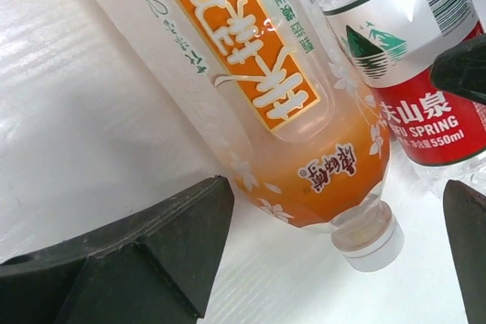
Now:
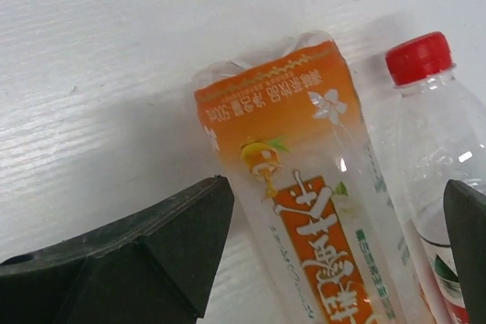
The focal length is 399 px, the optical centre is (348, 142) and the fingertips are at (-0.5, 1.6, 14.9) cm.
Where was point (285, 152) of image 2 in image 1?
out of view
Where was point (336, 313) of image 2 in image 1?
[234, 53]
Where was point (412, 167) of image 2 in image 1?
out of view
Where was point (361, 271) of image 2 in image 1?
out of view
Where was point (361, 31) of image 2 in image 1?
out of view
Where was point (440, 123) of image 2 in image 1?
out of view
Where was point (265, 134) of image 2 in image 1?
out of view
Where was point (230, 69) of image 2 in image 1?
out of view
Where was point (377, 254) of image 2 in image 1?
out of view
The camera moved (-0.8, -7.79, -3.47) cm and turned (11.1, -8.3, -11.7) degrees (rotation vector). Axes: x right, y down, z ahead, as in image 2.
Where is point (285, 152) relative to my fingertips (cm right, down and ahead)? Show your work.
Match in image 1: out of view, so can't triangulate
Depth by eye ≈ 14.4 cm
Right of the camera = (x − centre x) × depth ÷ focal length = (285 − 348) × 14.4 ÷ 399 = -2.3 cm
Down from the camera = (y − centre y) × depth ÷ focal length = (152 − 142) × 14.4 ÷ 399 = 0.4 cm
Offset = (right, down, depth) − fingertips = (-2.3, 0.4, 14.4) − (-0.5, 1.6, 14.9) = (-1.8, -1.2, -0.5) cm
Would closing now pinch that exact spot? maybe
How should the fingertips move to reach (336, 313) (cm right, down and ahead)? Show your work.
Match in image 1: (234, 53)
Lens distortion: small
Without the rotation = (234, 53) rotated by (-11.1, 8.3, 11.7) degrees = (308, 118)
Shift in y = 118 − 313 = -195 px
Pixels from centre = 118 − 142 = -24 px
Depth = (focal length × move down − pixels from centre × move ahead) ÷ shift = (399 × (-7.79) − (-24) × (-3.47)) ÷ (-195) = (-3108.21 − 83.28) ÷ (-195) = -3191.49 ÷ (-195) = 16.4 cm
Right of the camera = (x − centre x) × depth ÷ focal length = (336 − 348) × 16.4 ÷ 399 = -0.5 cm
Down from the camera = (y − centre y) × depth ÷ focal length = (313 − 142) × 16.4 ÷ 399 = 7.0 cm
Offset = (right, down, depth) − fingertips = (-0.5, 7.0, 16.4) − (-0.5, 1.6, 14.9) = (0.0, 5.4, 1.5) cm
Would closing now pinch that exact spot? no
